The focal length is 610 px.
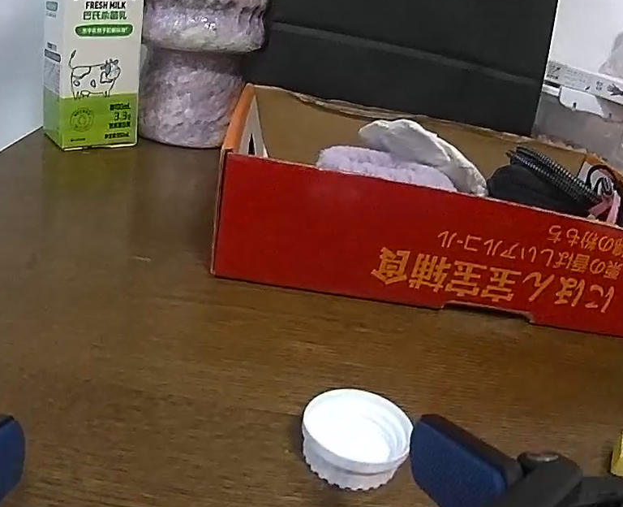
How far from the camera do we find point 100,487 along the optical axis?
18.1 centimetres

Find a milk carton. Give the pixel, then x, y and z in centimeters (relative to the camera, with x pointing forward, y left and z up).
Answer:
[95,19], at (45.6, 17.5, 19.7)

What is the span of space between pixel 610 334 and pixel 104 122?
43.4 cm

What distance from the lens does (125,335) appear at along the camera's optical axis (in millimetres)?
264

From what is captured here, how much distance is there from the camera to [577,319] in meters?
0.345

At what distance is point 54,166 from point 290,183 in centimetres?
24.5

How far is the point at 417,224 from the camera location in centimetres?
31.4

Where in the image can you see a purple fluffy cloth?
(383,166)

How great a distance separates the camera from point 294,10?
504 mm

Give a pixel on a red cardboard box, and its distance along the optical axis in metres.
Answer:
(456, 266), 0.326 metres

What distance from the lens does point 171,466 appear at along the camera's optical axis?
197 millimetres

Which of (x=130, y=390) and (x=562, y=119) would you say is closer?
(x=130, y=390)

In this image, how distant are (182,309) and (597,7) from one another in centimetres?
59.0

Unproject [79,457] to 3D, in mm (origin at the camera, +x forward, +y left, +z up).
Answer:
(191, 79, -71)

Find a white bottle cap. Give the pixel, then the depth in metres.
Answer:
(356, 448), 0.201 metres

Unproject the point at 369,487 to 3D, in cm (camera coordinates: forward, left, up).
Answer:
(20.5, -2.3, -8.3)

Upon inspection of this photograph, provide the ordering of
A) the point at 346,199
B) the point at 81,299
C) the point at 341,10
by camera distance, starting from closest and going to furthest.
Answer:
the point at 81,299
the point at 346,199
the point at 341,10

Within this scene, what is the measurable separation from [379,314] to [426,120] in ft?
0.823

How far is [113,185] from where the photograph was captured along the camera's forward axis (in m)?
0.431

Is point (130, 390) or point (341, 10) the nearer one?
point (130, 390)

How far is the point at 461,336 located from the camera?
0.319m
